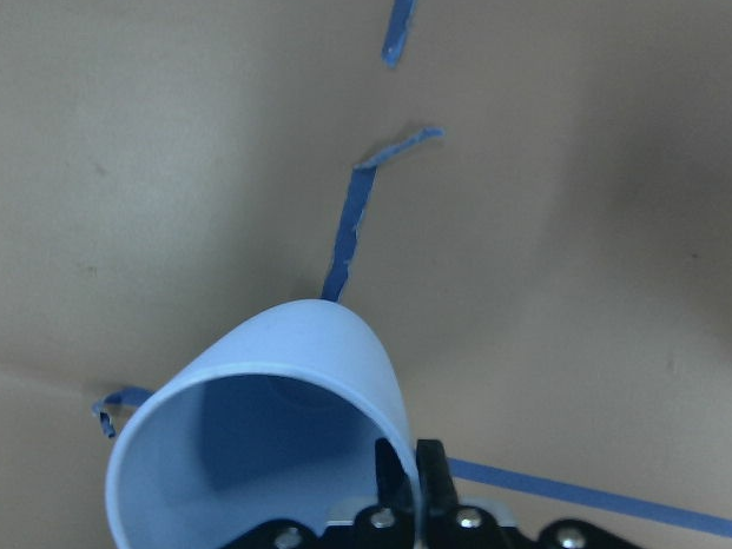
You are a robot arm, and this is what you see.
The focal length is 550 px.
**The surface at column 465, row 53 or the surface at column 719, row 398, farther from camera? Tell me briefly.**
That's the surface at column 719, row 398.

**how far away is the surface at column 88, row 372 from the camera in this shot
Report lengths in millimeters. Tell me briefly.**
Approximately 256 mm.

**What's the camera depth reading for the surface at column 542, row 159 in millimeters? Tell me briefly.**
Approximately 231 mm.

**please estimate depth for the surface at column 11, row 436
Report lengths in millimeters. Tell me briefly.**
About 265 mm from the camera.

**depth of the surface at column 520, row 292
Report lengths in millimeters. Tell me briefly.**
245 mm, roughly.

